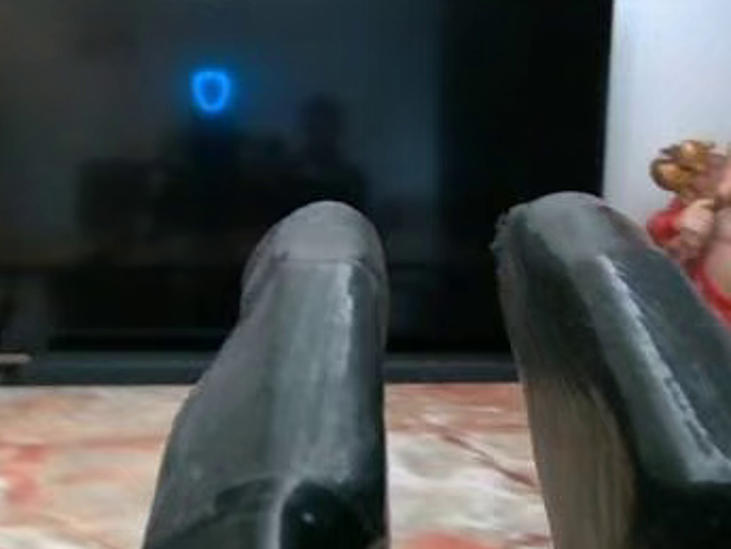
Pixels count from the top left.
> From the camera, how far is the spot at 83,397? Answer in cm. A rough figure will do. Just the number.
85
